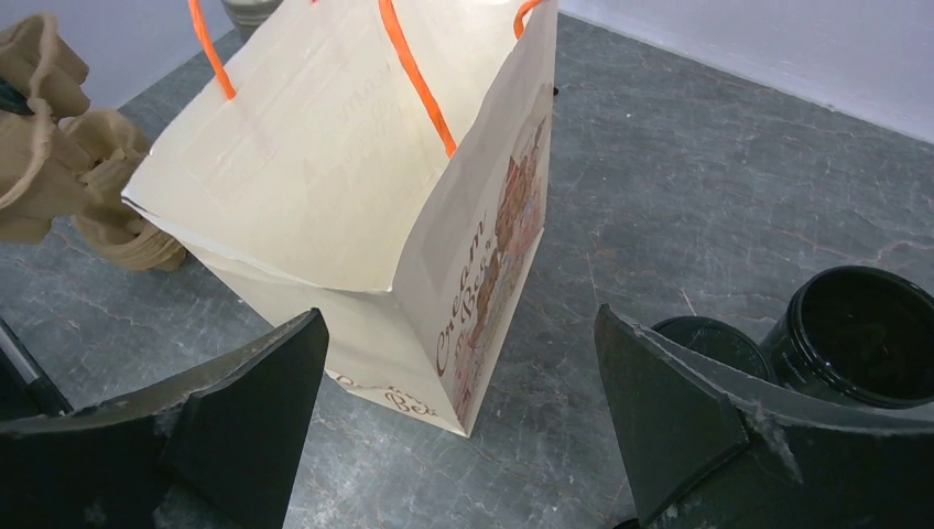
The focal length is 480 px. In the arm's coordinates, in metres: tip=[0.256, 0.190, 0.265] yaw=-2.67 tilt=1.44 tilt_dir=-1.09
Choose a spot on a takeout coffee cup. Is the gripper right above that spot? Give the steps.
Takeout coffee cup: pixel (865, 337)
Spot straight below the gripper: (491, 459)
Gap right in the image ≈ 0.272 m
Gap up in the image ≈ 0.068 m
Image right, in the arm's axes = (cos(yaw), sin(yaw)) = (cos(-2.67), sin(-2.67)) = (-0.891, -0.454)
Image up, in the arm's axes = (-sin(yaw), cos(yaw)) = (0.454, -0.891)
Move = gap right × image right + gap up × image up = 0.272 × (-0.891, -0.454) + 0.068 × (0.454, -0.891) = (-0.211, -0.184) m
Target = tip + move = (0.256, 0.190) + (-0.211, -0.184) = (0.045, 0.006) m
Length of the move = √((-0.211)² + (-0.184)²) = 0.280 m
Lined up (within 0.02 m)? 0.280 ≥ 0.02, so no
